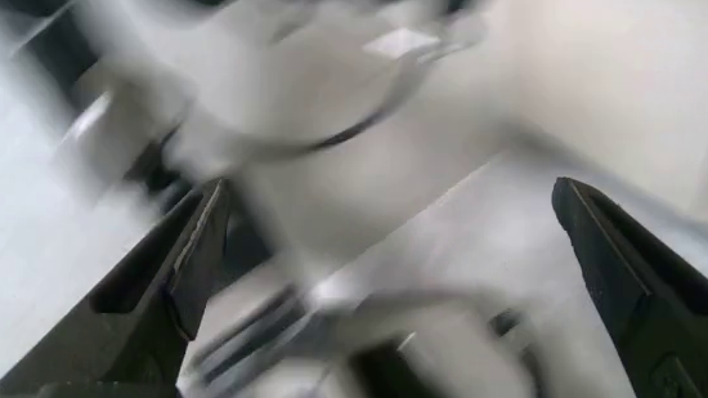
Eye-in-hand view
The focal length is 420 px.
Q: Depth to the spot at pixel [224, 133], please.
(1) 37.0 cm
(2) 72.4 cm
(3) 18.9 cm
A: (2) 72.4 cm
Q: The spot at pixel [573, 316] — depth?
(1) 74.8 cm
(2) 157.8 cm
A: (1) 74.8 cm
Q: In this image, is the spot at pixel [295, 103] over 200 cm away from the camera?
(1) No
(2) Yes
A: (1) No
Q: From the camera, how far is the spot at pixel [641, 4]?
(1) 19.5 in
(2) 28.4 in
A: (1) 19.5 in
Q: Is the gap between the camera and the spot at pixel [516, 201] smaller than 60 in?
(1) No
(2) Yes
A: (2) Yes
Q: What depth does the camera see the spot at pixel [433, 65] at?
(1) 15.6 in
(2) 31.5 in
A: (2) 31.5 in
